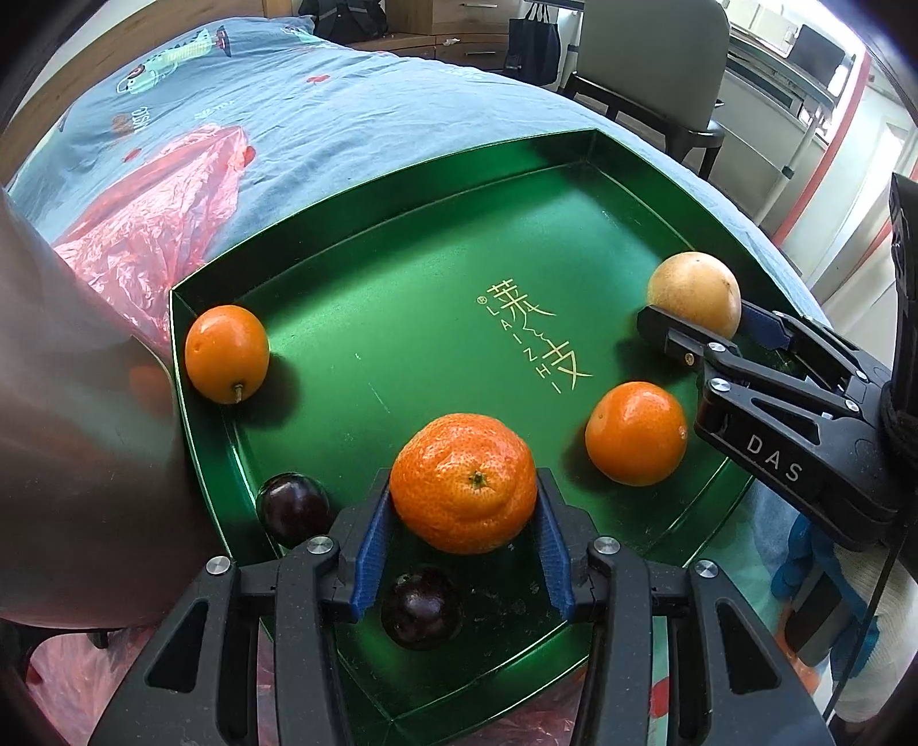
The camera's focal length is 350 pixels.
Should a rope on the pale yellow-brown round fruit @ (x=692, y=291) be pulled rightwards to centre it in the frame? No
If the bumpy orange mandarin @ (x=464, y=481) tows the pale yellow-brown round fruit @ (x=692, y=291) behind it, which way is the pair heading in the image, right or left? Left
